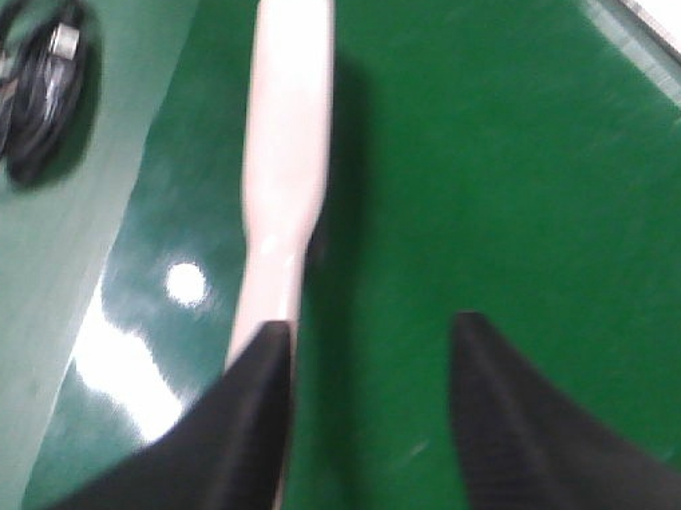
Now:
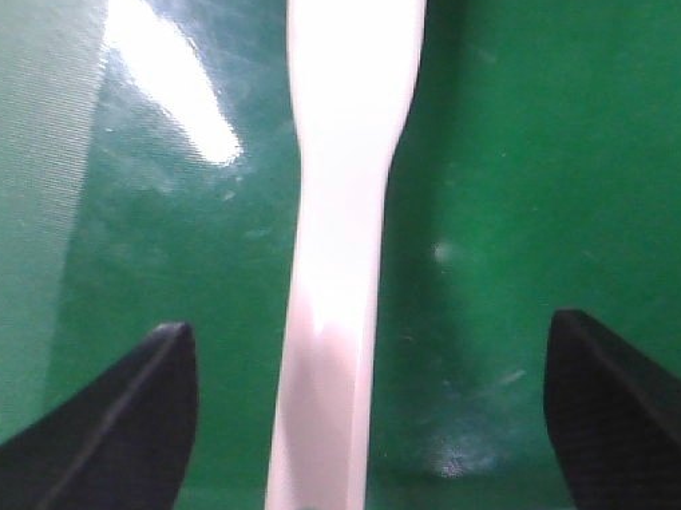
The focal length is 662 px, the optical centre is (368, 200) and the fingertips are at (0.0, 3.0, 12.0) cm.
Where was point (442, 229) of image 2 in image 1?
[357, 333]
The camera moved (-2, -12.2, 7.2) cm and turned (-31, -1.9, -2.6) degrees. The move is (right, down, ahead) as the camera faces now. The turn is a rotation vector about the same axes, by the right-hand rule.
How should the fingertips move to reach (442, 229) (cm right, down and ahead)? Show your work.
In image 1: (357, 333)
Lens distortion: small
Corrected for the turn = (357, 333) rotated by (31, 1.9, 2.6) degrees = (382, -36)
Parallax in y = -36 - 229 = -265 px
Pixels from centre = -36 - 200 = -236 px
Depth = (focal length · move down - pixels from centre · move ahead) / parallax = (662 · (-12.2) - (-236) · 7.2) / (-265) = (-8076.4 - (-1699.2)) / (-265) = -6377.2 / (-265) = 24.1 cm
Right of the camera = (x - centre x) · depth / focal length = (442 - 368) · 24.1 / 662 = 2.7 cm
Down from the camera = (y - centre y) · depth / focal length = (229 - 200) · 24.1 / 662 = 1.1 cm
From the fingertips = (right, down, depth) - fingertips = (2.7, 1.1, 24.1) - (0.0, 3.0, 12.0) = (2.7, -1.9, 12.1) cm
Would the fingertips close on that exact spot? no
